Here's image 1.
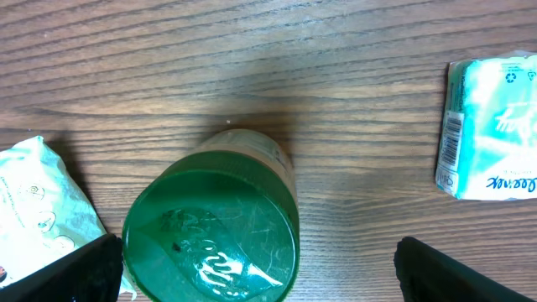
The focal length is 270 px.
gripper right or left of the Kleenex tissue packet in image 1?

left

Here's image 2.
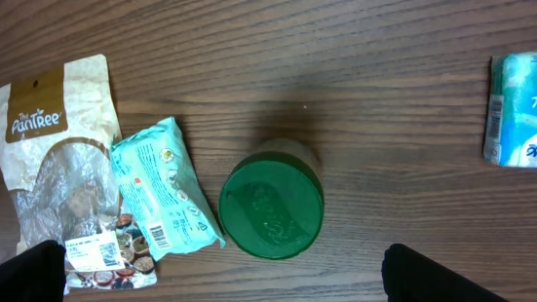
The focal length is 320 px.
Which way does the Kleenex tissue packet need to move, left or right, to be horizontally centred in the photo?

left

